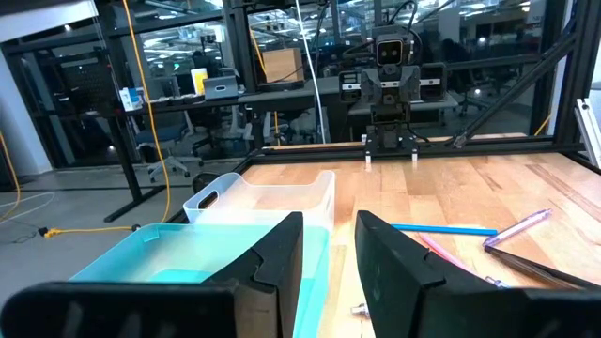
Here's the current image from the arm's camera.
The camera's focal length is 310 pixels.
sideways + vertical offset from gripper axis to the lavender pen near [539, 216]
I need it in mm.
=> 316 millimetres right, 145 millimetres down
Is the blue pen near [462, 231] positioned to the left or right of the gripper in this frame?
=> right
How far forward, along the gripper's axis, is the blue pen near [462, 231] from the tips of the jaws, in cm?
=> 26.4 centimetres
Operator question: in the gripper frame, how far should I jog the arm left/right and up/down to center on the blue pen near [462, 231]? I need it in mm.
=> 205 millimetres right, 161 millimetres down
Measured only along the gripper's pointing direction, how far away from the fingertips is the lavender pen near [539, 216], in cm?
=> 27.6 centimetres
